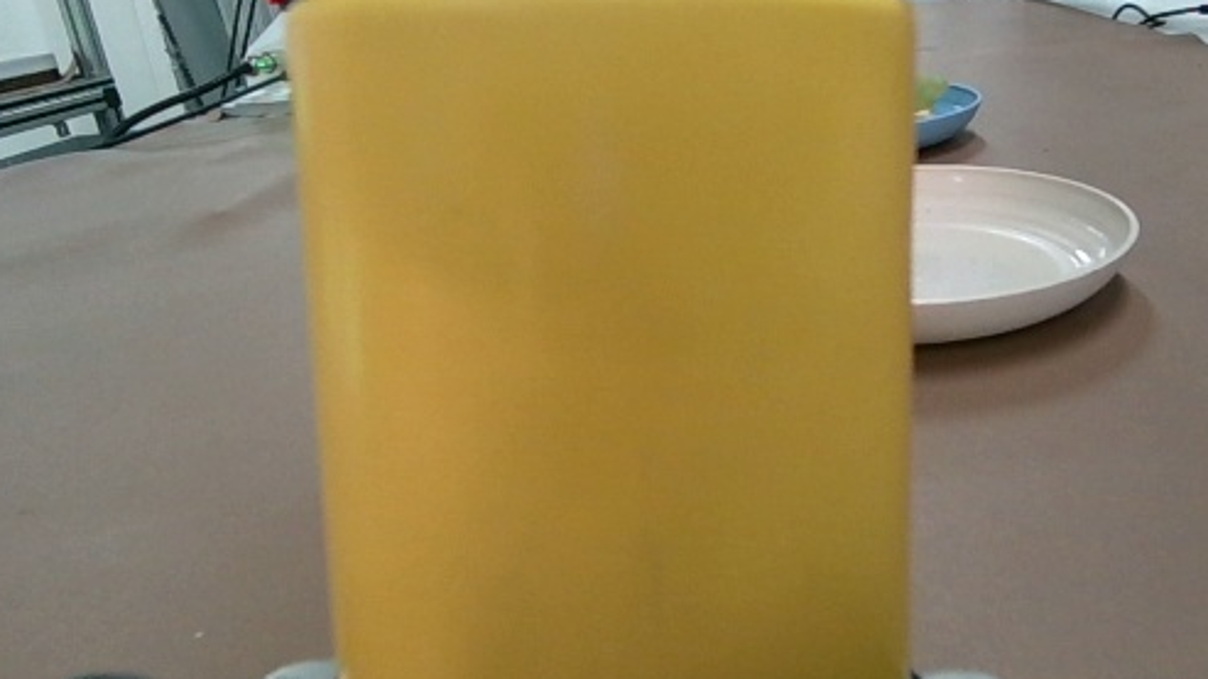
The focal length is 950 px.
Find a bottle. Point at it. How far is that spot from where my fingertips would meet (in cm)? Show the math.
Where the fingertips would meet: pixel (661, 609), depth ≈ 16.4 cm
Bottle: pixel (601, 33), depth ≈ 6.9 cm
Ahead = object depth - fingertip depth = 6.9 - 16.4 = -9.5 cm
Right of the fingertips ≈ 0.2 cm
Down from the fingertips ≈ -7.6 cm
Straight-line distance = sqrt(ahead^2 + right^2 + down^2) = sqrt((-9.5)^2 + 0.2^2 + (-7.6)^2) = 12.2 cm
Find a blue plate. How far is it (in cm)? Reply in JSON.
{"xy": [949, 106], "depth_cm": 69.9}
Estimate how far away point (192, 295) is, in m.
0.495
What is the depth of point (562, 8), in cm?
6.8
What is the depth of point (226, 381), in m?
0.385
